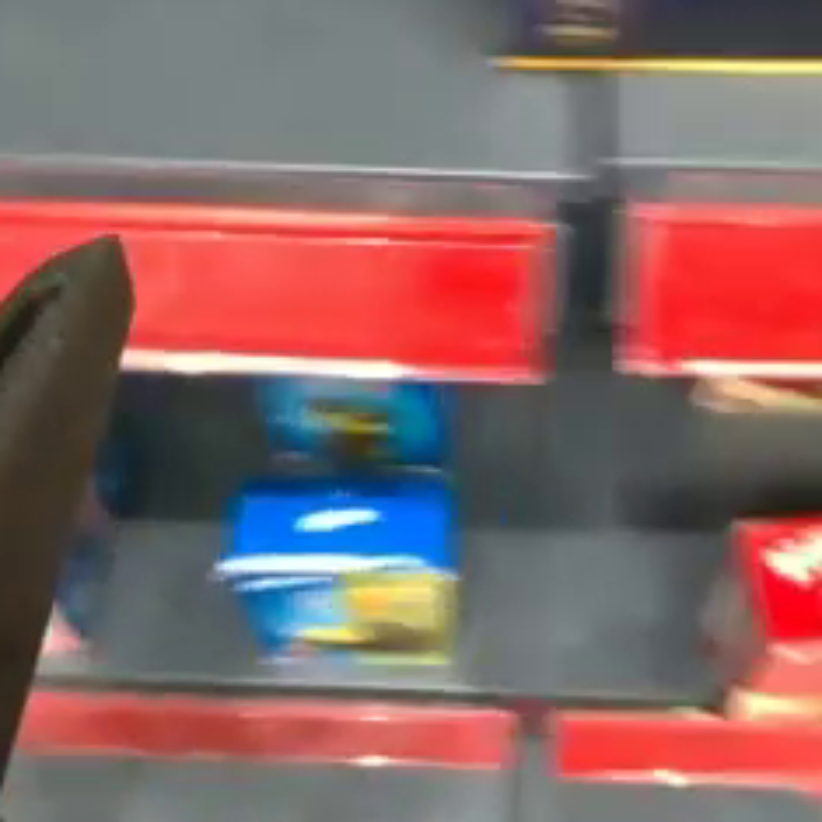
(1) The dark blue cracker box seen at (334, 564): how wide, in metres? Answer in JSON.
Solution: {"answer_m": 0.098}
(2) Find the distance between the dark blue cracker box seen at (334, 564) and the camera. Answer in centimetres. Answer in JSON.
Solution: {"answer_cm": 47.2}
